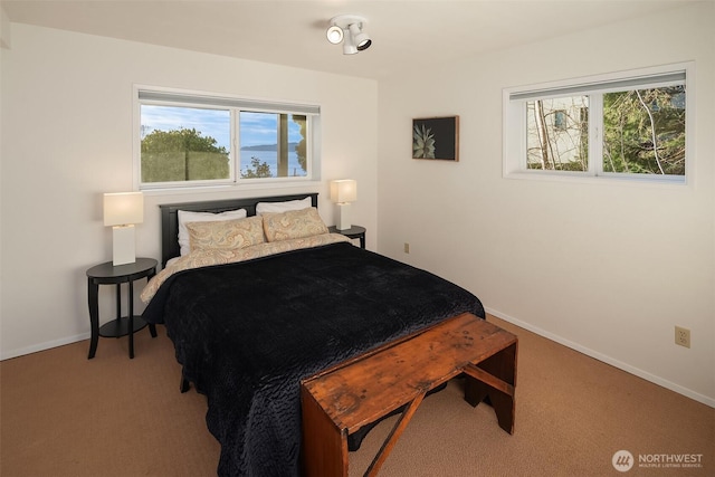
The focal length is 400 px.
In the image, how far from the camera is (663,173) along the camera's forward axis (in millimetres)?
2643

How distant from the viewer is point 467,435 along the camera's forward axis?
6.89ft

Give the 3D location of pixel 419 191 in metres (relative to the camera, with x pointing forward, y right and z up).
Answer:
(4.20, 0.64, 0.49)

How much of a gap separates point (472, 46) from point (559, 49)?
2.08ft

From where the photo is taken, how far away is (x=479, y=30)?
2795mm

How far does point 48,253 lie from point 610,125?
4116 millimetres

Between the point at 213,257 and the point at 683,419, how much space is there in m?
3.04

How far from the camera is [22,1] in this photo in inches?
90.3

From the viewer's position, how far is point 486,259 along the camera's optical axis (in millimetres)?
3625

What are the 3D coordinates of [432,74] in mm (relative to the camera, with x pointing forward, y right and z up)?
(3879, 723, 1576)

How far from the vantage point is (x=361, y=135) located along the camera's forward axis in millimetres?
4523

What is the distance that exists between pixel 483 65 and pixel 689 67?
149cm

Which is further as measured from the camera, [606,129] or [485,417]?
[606,129]

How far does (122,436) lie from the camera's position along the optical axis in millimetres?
2072

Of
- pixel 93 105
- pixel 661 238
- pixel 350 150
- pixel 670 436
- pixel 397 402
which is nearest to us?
pixel 397 402

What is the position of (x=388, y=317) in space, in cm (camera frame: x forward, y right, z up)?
(212, 16, -41)

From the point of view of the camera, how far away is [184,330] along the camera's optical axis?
2.25 m

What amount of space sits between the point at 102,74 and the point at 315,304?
93.5 inches

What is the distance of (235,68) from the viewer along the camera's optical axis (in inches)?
140

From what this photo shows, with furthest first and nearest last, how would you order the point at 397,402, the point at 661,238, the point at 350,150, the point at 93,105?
the point at 350,150, the point at 93,105, the point at 661,238, the point at 397,402

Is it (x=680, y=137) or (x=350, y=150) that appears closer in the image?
(x=680, y=137)

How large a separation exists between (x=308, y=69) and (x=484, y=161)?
6.31 ft

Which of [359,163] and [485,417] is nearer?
[485,417]
